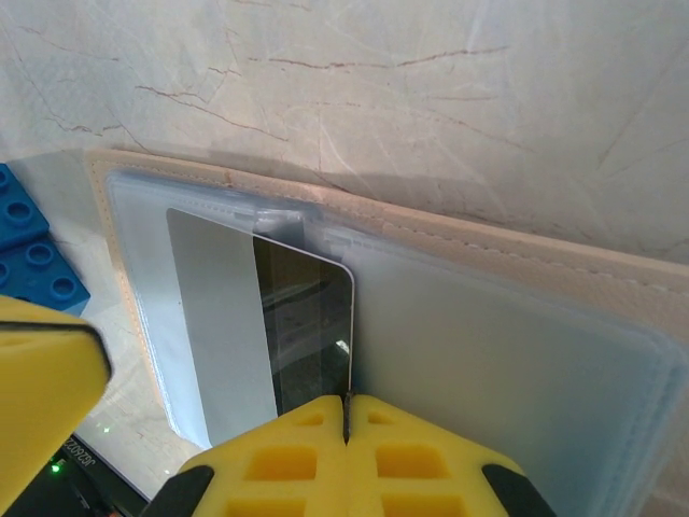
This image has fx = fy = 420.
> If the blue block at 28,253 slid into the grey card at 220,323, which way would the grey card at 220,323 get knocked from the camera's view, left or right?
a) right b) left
a) right
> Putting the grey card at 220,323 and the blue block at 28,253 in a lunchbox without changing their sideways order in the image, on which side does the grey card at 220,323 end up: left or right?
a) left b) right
b) right
